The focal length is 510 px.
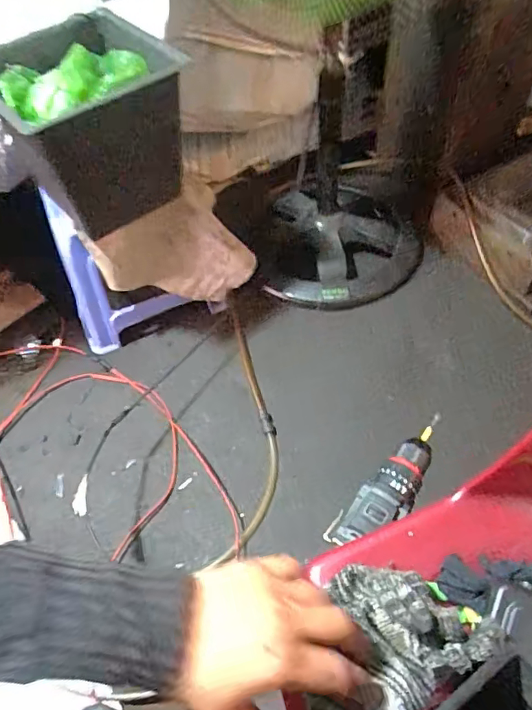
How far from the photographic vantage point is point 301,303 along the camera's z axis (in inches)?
40.13

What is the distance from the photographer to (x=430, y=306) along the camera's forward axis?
1021 millimetres

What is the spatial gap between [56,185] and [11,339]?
322 millimetres

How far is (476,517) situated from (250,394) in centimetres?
51.2

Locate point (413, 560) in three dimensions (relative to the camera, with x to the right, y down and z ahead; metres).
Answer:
(0.123, 0.171, 0.425)

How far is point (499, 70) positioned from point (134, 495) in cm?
131.3

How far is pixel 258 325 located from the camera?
40.74 inches

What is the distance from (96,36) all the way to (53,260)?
46.5 cm

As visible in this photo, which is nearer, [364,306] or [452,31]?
[364,306]

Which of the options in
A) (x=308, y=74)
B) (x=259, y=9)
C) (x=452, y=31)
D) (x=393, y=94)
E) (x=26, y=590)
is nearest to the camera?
(x=26, y=590)

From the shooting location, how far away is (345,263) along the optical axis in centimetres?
109.4

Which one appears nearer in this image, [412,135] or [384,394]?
[384,394]

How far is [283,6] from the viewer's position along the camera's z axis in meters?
0.70

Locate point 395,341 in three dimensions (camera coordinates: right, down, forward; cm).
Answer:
(26.4, -2.8, 104.3)

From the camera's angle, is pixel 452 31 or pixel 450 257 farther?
pixel 452 31

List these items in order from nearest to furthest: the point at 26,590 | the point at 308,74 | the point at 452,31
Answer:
the point at 26,590 < the point at 308,74 < the point at 452,31

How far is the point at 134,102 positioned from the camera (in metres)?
0.70

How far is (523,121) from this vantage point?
4.698ft

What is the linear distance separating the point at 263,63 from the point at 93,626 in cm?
100.3

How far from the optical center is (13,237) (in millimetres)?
1022

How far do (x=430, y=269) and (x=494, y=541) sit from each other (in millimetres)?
705

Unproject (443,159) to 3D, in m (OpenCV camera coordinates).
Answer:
(0.516, -0.567, 1.481)

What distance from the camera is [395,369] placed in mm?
1059
